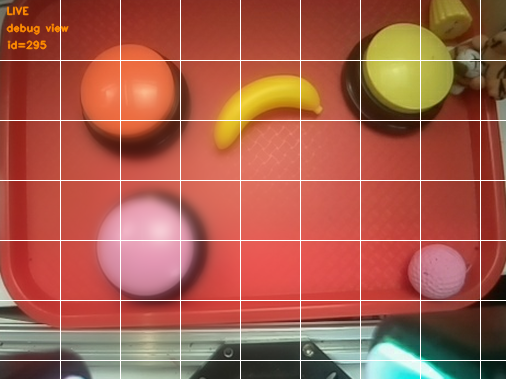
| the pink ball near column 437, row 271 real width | 1.6 in |
